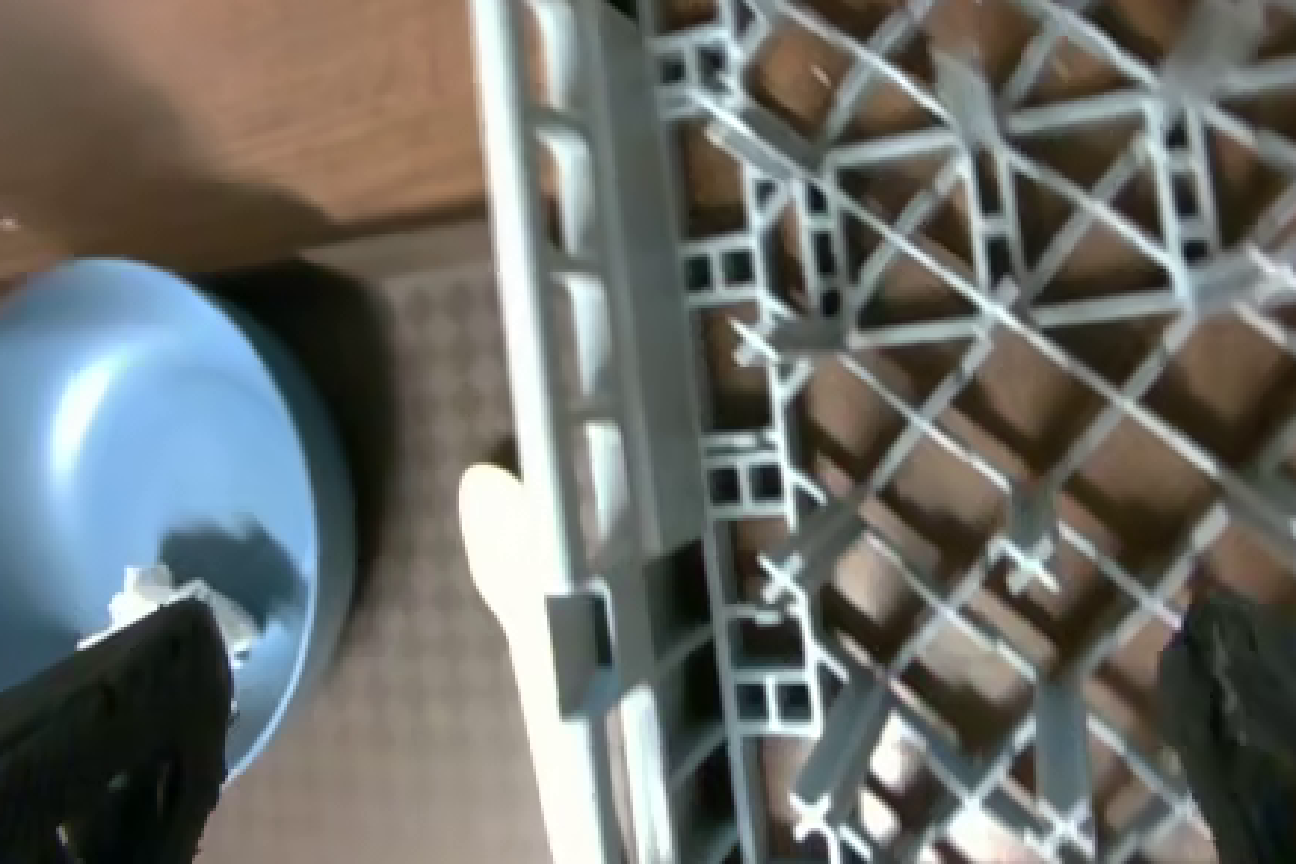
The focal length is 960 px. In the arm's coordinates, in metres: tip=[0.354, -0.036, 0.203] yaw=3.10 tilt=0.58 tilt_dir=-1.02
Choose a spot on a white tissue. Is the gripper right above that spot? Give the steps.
White tissue: pixel (140, 581)
Spot straight below the gripper: (921, 470)
Offset right in the picture ≈ -0.296 m
Offset up in the picture ≈ -0.054 m
Picture right, in the arm's axes = (cos(yaw), sin(yaw)) = (cos(3.10), sin(3.10)) = (-0.999, 0.042)
Picture up, in the arm's axes = (-sin(yaw), cos(yaw)) = (-0.042, -0.999)
Move = offset right · picture right + offset up · picture up = -0.296 · (-0.999, 0.042) + (-0.054) · (-0.042, -0.999) = (0.298, 0.042) m
Goal = tip + move = (0.354, -0.036) + (0.298, 0.042) = (0.652, 0.006) m
Distance to move = √(0.298² + 0.042²) = 0.301 m
Lined up (within 0.02 m)? 0.301 ≥ 0.02, so no
